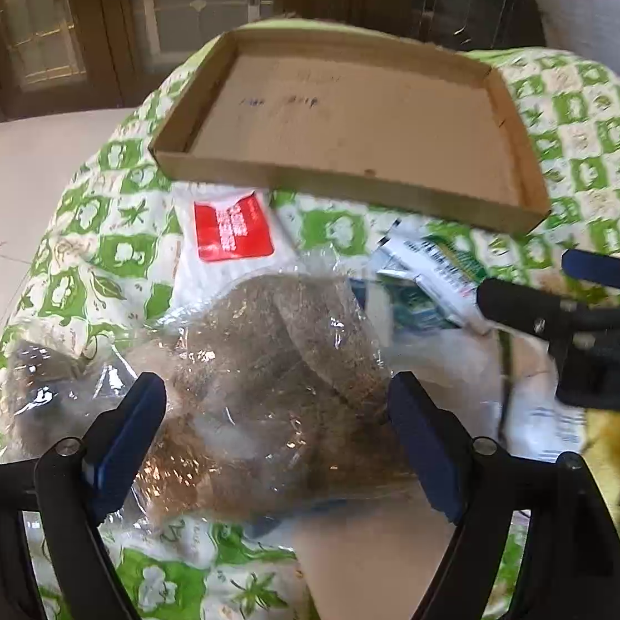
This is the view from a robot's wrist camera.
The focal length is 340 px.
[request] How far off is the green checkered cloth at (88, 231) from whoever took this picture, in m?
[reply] approx. 0.221 m
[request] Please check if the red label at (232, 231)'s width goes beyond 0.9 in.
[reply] yes
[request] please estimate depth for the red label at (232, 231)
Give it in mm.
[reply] approx. 182 mm
